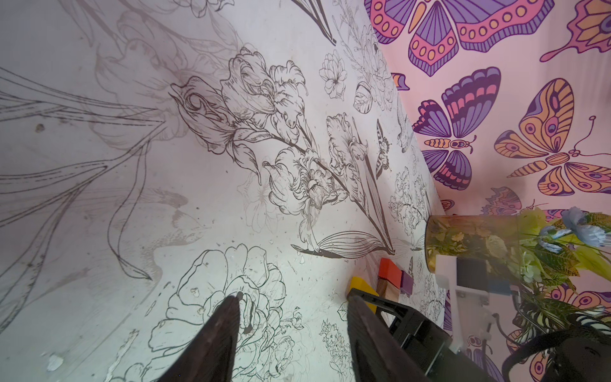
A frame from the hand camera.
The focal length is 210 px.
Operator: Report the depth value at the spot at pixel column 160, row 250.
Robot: roughly 13.5 cm
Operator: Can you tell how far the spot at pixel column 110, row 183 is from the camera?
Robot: roughly 11.9 cm
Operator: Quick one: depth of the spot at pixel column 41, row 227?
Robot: roughly 10.1 cm
